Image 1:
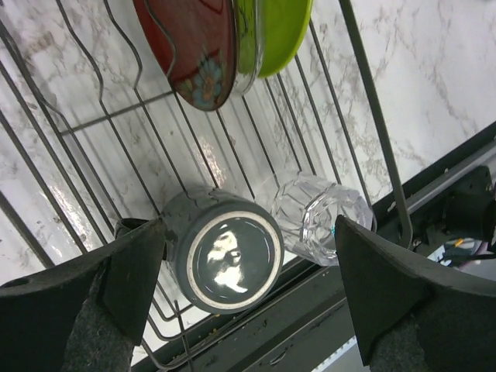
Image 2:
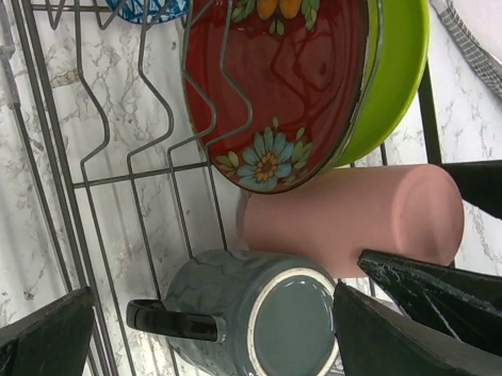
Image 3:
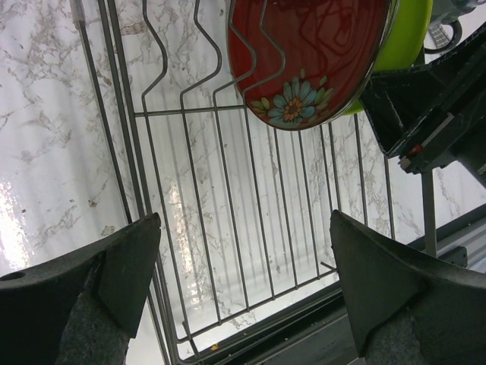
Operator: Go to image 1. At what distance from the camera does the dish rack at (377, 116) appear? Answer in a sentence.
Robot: As far as I can tell, the dish rack at (377, 116) is 24.8 cm from the camera.
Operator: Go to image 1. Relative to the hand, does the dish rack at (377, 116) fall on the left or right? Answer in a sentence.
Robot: To grasp the dish rack at (377, 116), the jaws have to slide right.
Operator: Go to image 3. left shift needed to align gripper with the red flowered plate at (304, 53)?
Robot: No
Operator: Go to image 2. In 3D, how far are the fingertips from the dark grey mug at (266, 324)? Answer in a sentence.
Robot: Measured from the fingertips, the dark grey mug at (266, 324) is 8.4 cm away.
